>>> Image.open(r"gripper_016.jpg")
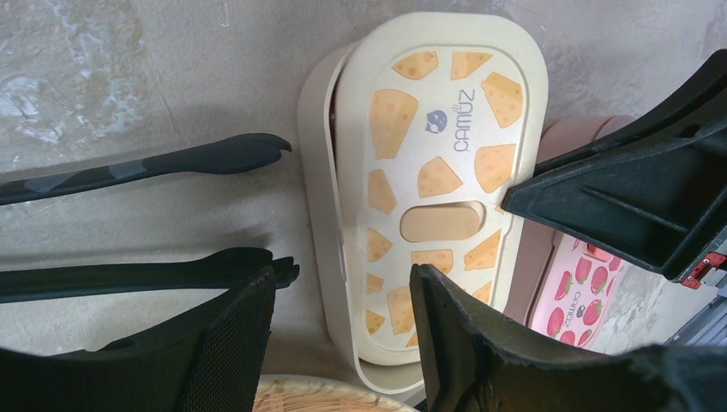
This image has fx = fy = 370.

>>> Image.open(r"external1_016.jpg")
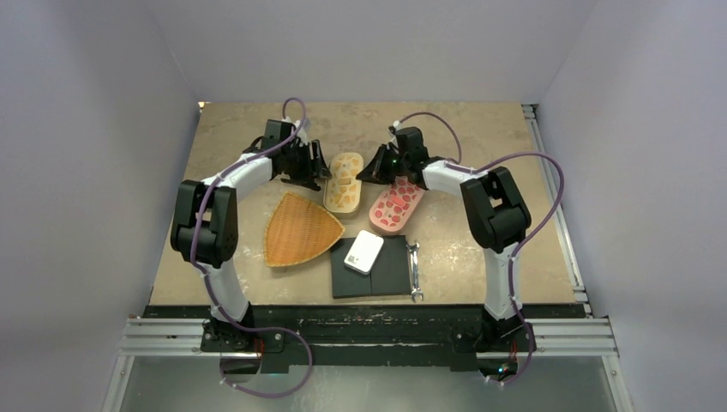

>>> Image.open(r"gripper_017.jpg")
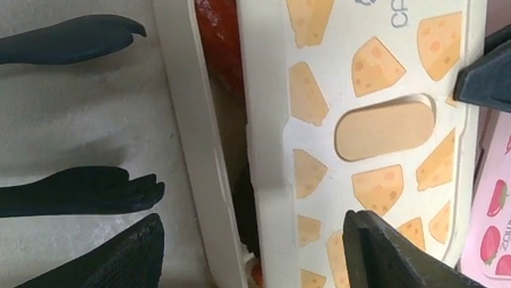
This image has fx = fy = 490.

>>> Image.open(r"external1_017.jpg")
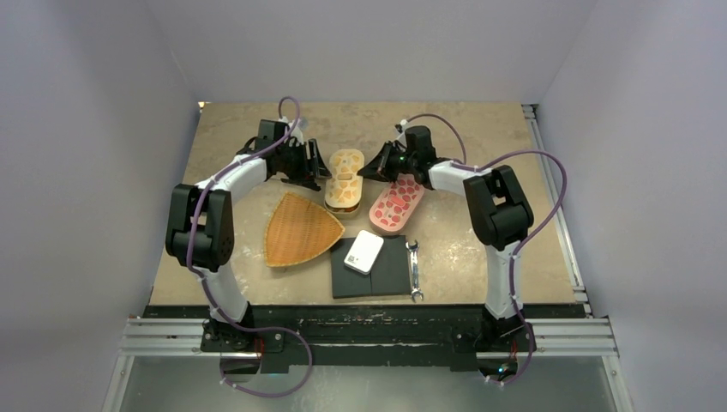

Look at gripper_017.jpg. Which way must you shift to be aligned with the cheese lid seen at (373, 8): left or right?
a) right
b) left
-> a) right
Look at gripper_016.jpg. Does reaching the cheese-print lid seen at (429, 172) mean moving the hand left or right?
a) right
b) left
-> a) right
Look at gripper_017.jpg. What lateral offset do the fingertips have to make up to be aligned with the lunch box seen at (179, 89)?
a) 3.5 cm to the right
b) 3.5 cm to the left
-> b) 3.5 cm to the left
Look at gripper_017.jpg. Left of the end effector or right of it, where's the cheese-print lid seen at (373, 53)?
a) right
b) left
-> a) right
